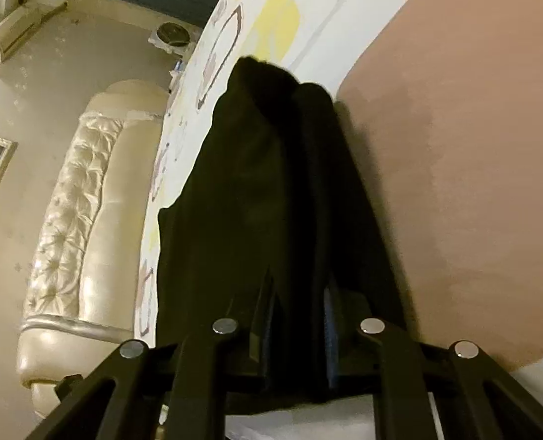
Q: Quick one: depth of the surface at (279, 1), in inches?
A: about 13.3 inches
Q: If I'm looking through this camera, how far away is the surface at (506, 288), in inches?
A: about 3.1 inches
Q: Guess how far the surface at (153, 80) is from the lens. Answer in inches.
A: about 91.8 inches
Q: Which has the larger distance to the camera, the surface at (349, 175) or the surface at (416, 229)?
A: the surface at (349, 175)
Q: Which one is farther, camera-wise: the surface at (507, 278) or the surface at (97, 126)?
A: the surface at (97, 126)
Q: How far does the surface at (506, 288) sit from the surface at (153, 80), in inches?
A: about 110.1 inches
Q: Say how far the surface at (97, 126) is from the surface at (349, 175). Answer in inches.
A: about 77.8 inches
